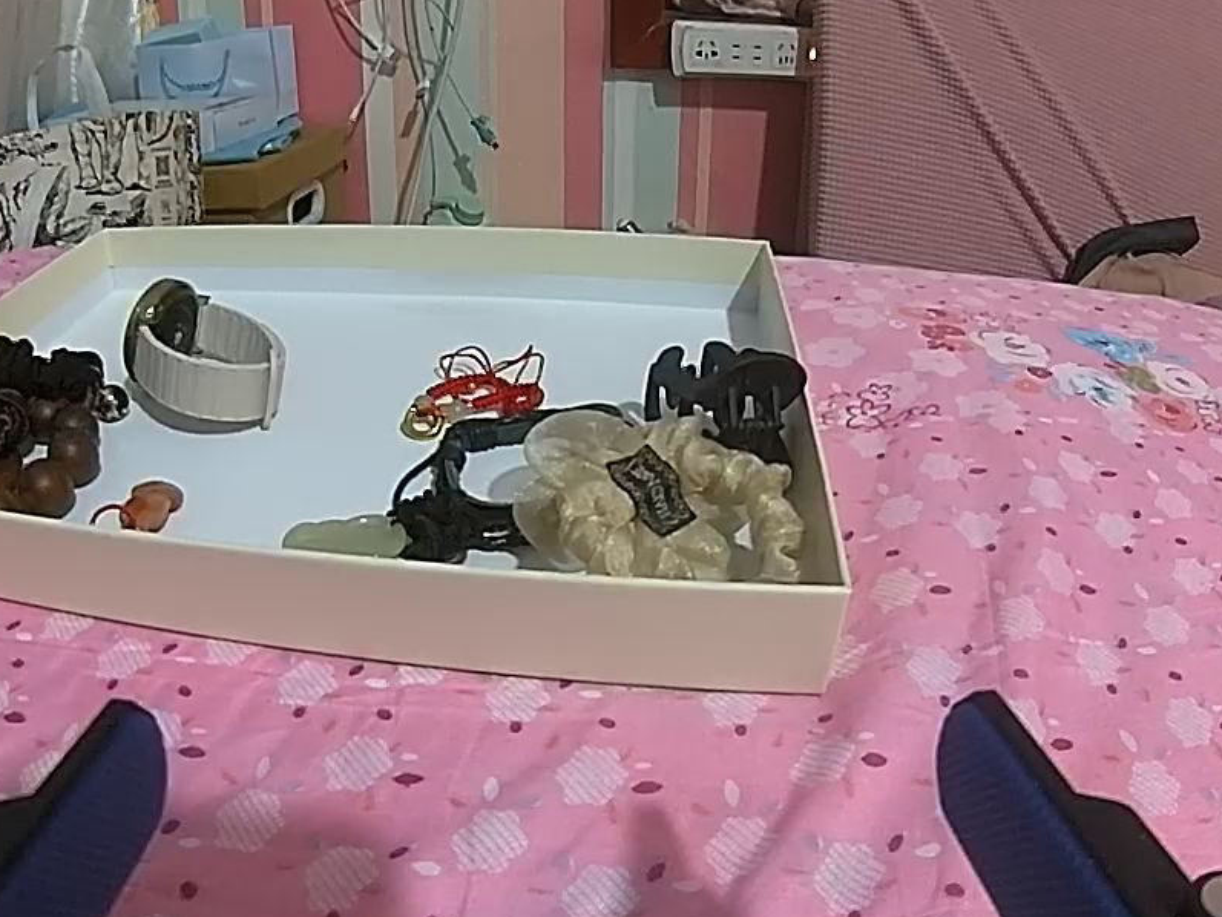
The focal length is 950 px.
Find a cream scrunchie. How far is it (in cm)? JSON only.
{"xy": [572, 514], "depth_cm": 23.1}
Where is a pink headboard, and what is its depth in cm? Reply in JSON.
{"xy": [1032, 71], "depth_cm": 88.3}
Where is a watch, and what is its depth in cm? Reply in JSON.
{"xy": [172, 368], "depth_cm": 31.1}
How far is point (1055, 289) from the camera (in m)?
0.459
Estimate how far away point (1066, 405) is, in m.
0.325
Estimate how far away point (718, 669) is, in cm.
21.7
